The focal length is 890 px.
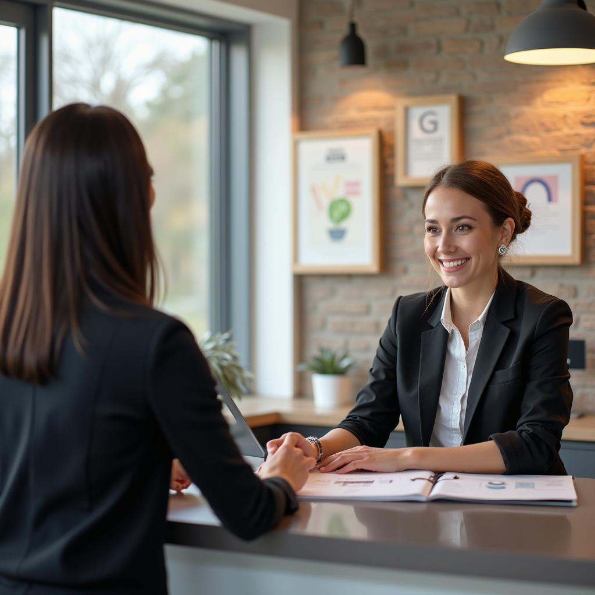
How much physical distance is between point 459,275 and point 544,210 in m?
1.85

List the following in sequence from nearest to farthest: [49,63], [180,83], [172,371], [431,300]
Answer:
[172,371]
[431,300]
[49,63]
[180,83]

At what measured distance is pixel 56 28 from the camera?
152 inches

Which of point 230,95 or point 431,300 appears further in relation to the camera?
point 230,95

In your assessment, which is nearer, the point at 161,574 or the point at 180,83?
the point at 161,574

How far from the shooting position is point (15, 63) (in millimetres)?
3699

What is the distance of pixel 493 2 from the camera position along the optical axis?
414 centimetres

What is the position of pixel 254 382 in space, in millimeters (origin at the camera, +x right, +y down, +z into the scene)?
(-228, 451, 4734)

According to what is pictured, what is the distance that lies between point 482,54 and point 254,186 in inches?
53.1

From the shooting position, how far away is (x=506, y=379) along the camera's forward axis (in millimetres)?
2199

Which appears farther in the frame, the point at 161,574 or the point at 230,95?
the point at 230,95

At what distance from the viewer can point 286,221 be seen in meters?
4.64

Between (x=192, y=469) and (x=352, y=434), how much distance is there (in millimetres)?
1029

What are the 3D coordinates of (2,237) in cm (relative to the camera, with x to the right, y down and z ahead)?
(-121, -24, 364)

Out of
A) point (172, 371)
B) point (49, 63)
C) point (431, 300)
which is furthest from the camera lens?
point (49, 63)

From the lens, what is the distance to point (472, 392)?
2.25 metres

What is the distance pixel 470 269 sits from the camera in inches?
91.7

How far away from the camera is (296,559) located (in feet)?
4.69

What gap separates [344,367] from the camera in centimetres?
434

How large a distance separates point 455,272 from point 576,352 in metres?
1.74

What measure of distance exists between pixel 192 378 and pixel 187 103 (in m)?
3.49

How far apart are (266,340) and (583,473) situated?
1.80m

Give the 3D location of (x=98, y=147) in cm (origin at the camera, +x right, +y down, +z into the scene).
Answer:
(-29, -22, 128)
